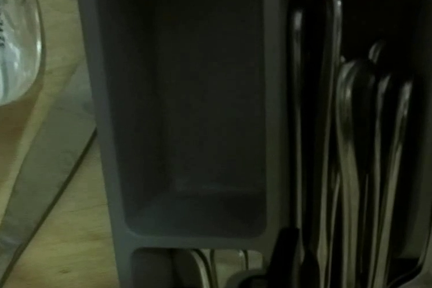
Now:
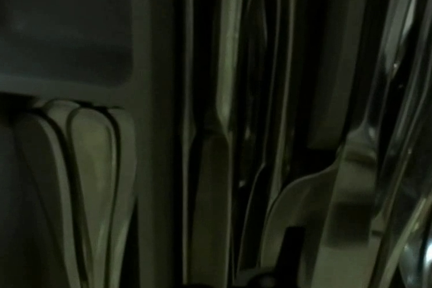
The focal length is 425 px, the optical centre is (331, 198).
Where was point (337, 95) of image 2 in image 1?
[417, 223]
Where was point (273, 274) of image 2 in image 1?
on the gripper
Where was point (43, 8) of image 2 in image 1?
[193, 171]
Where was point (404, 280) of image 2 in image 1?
out of view
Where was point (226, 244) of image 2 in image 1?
out of view
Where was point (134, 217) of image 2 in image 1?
out of view
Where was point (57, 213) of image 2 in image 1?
out of view
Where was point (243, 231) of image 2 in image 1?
out of view
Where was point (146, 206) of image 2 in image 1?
out of view
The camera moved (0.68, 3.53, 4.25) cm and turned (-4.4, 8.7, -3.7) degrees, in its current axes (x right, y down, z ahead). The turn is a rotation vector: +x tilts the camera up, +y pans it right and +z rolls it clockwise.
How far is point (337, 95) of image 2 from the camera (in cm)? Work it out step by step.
In image 1: (417, 223)
Lens distortion: small
Without the rotation = (417, 223) rotated by (4.4, -8.7, 3.7) degrees = (351, 193)
Parallax in y = 193 - 95 = 98 px
Pixels from centre = 193 - 198 = -5 px
Depth = (focal length * move down - pixels from centre * move ahead) / parallax = (425 * 3.53 - (-5) * 4.25) / 98 = (1500.25 - (-21.25)) / 98 = 1521.5 / 98 = 15.5 cm
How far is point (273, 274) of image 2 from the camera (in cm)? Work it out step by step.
In image 1: it moves with the camera, so can't triangulate
Depth ≈ 11.9 cm
